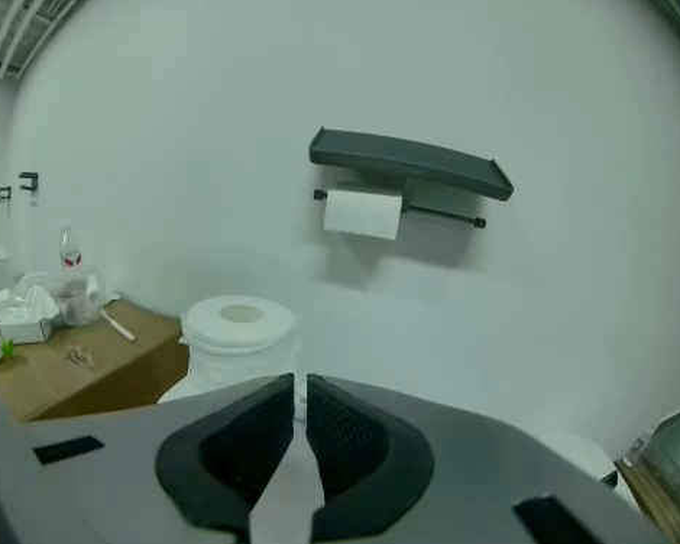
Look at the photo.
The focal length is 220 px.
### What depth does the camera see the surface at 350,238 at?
14.7 inches.

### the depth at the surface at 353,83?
12.4 inches.

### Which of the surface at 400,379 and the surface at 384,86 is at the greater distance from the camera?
The surface at 400,379.

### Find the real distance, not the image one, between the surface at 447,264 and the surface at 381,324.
6.2 inches.

